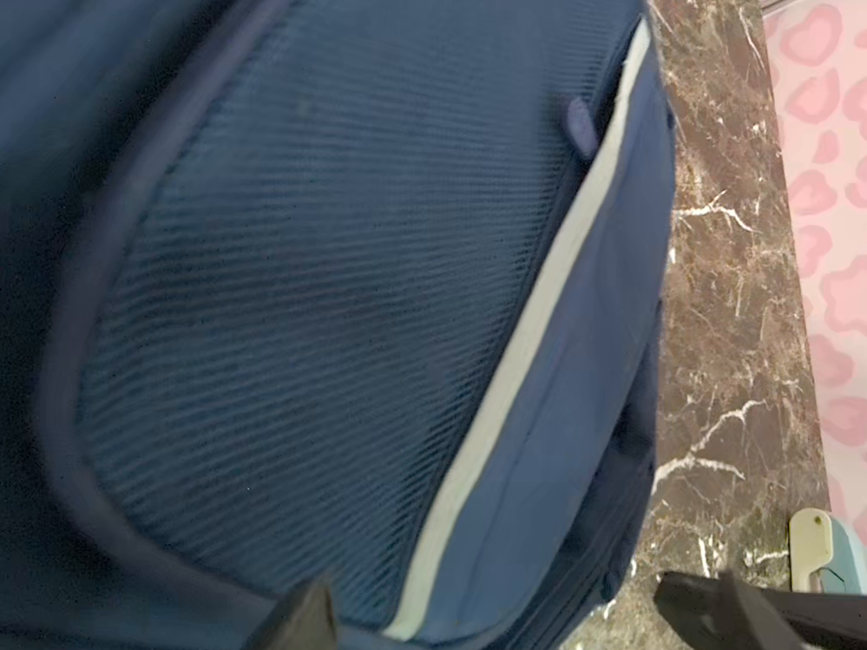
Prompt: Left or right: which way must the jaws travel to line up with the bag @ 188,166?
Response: Left.

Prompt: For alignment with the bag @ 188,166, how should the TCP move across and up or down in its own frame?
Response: 4.6 centimeters to the left / 6.4 centimeters up.

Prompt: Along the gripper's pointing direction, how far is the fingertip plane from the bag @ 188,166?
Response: Approximately 2.1 centimeters.

